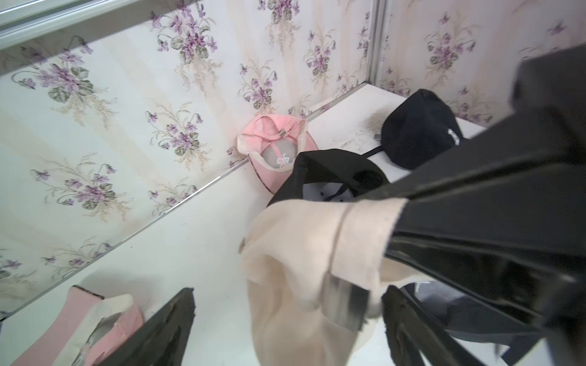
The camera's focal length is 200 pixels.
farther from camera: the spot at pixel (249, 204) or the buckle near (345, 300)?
the spot at pixel (249, 204)
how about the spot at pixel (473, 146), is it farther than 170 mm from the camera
no
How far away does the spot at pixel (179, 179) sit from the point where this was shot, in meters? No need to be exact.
about 0.54 m
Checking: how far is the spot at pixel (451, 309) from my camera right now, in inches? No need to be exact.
about 11 in
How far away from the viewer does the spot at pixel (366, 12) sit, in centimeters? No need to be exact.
about 63 cm
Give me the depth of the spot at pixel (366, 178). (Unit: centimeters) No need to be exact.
about 39 cm
